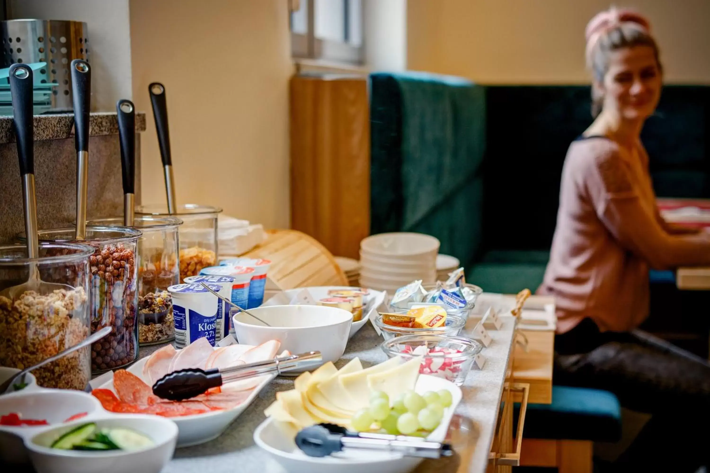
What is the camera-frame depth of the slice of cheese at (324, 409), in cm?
79.1
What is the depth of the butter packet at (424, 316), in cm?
115.3
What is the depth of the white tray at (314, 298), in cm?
136.8
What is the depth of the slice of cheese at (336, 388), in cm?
82.0
